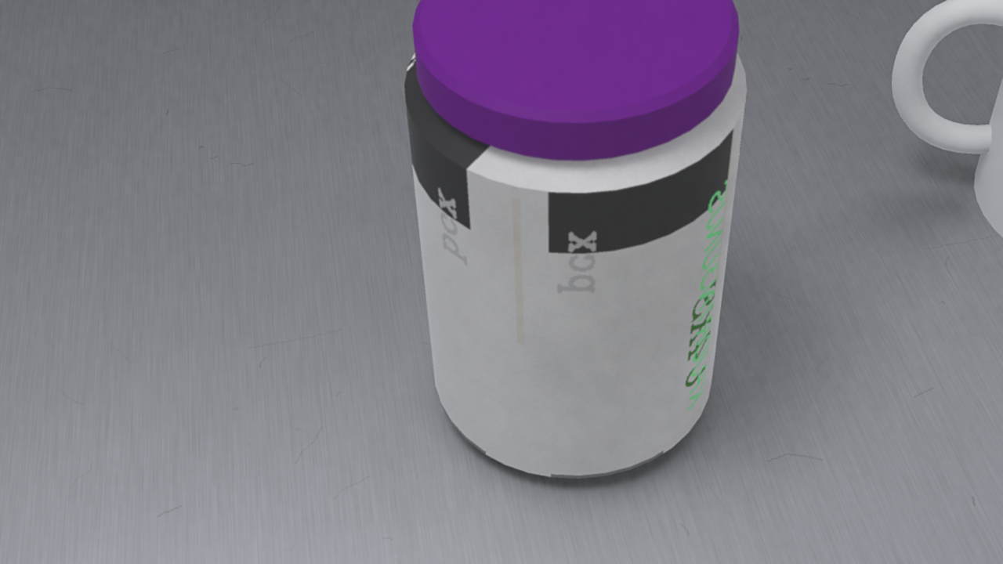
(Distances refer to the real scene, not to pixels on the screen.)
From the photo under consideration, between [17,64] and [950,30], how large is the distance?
36.5cm

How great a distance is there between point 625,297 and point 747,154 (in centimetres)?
17.9

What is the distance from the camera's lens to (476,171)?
32.2 cm

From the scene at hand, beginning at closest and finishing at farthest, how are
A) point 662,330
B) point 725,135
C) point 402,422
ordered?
point 725,135, point 662,330, point 402,422

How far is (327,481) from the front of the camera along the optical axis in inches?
16.00

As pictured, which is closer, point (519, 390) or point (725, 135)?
point (725, 135)

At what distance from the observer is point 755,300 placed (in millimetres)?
452

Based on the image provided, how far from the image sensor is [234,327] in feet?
1.482

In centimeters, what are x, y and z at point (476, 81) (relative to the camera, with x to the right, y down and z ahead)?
(-0.6, -4.6, 31.5)

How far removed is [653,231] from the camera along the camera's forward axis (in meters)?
0.331

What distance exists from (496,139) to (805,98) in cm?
24.5

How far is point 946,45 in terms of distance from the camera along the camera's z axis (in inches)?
21.56

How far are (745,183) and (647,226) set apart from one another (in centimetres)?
17.4

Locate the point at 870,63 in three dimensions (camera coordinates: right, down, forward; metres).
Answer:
(0.147, -0.087, 0.541)

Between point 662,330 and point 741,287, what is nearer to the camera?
point 662,330

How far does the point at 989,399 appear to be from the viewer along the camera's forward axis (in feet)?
1.377

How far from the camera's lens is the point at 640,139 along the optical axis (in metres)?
0.312
